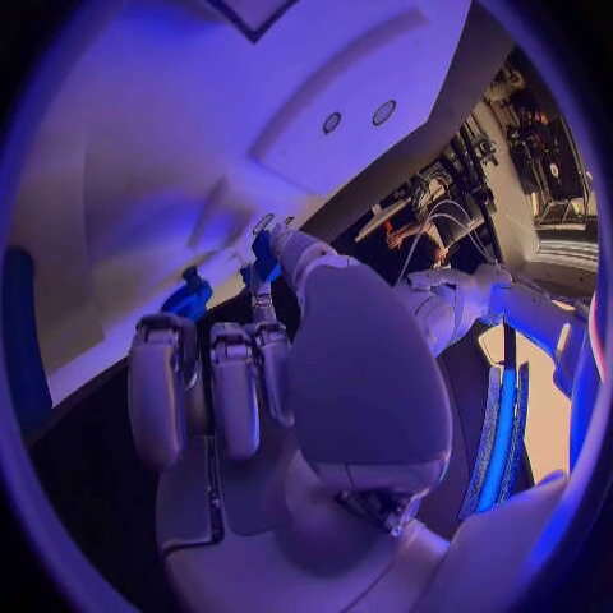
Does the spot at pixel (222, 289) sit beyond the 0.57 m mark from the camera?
Nope
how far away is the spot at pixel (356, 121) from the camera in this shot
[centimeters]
Approx. 8.6 cm
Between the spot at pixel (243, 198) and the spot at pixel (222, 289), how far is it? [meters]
Approx. 0.168 m
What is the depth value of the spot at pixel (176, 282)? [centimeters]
Approx. 12.6 cm
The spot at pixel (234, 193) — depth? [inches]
Approx. 3.4 in
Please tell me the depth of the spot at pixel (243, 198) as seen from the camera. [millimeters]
Approx. 96 mm
